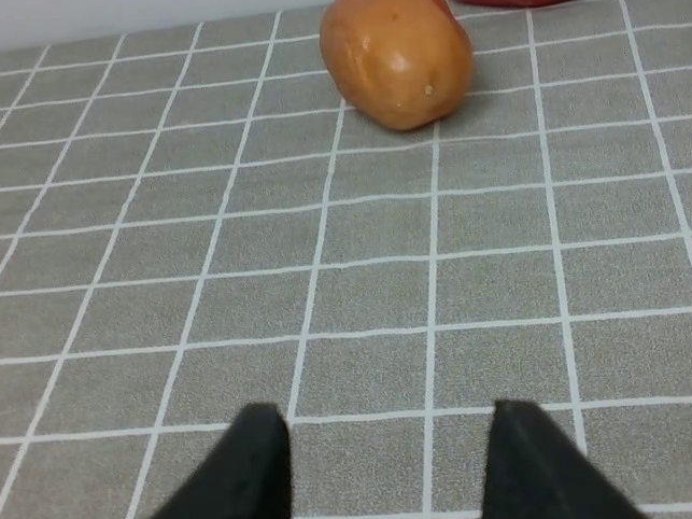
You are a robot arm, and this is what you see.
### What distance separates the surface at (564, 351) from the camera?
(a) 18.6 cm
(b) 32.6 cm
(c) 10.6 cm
b

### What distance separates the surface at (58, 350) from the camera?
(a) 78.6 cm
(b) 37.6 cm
b

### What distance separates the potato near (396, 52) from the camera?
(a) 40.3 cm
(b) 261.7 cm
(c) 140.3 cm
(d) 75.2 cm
a

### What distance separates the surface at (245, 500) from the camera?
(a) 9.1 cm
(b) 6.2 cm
a

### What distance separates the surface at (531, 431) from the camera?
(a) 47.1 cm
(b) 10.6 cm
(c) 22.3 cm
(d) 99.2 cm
b

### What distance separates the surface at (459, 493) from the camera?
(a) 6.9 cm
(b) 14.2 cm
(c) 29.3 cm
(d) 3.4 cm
c

